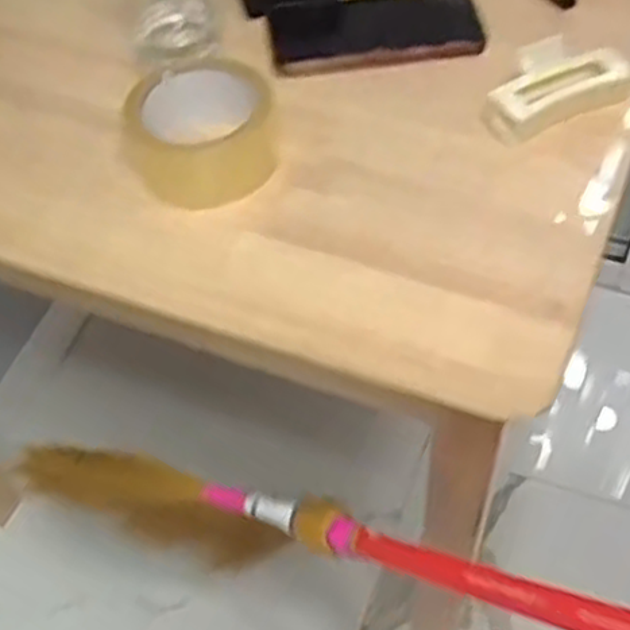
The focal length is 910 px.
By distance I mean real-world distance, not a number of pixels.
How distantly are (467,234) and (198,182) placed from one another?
0.591 ft

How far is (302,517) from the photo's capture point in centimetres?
78.9

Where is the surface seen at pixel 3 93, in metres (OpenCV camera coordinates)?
(-0.237, -0.168, 0.708)

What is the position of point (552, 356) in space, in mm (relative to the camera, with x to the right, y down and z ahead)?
(143, 25, 544)

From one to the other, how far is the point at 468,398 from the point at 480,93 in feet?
0.863

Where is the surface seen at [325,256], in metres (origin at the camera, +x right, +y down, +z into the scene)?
(0.007, -0.037, 0.591)

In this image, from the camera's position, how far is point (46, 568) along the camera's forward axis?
4.141 feet

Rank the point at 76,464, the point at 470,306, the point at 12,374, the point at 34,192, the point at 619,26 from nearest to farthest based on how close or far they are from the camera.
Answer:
the point at 470,306 < the point at 34,192 < the point at 619,26 < the point at 76,464 < the point at 12,374

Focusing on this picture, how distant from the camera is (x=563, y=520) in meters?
1.273

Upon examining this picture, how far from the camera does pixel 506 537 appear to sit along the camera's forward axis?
128.8 centimetres

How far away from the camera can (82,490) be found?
0.939 m

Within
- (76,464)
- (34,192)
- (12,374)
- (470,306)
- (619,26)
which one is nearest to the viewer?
(470,306)

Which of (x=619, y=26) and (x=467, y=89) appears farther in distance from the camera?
(x=619, y=26)

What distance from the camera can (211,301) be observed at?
57.1 centimetres

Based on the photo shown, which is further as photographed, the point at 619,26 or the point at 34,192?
the point at 619,26

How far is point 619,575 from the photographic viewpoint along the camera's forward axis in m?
1.253

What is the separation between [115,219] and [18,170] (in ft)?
0.298

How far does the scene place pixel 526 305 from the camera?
1.865ft

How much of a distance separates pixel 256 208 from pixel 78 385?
2.567ft

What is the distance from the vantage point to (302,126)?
2.180ft

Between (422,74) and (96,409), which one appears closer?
(422,74)

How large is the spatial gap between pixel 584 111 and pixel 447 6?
6.18 inches

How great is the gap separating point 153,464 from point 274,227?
381 millimetres
